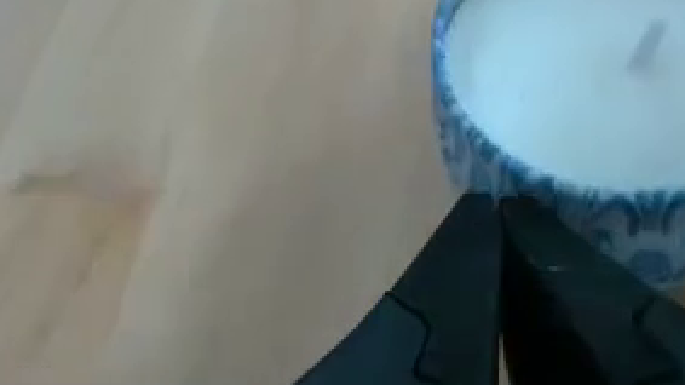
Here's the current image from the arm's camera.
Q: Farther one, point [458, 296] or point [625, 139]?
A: Point [625, 139].
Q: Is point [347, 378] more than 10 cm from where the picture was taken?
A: No.
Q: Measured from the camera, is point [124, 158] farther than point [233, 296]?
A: Yes.
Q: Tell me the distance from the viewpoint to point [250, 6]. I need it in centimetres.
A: 18.3 cm.
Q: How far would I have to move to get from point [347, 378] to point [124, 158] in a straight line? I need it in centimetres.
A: 11.9 cm.
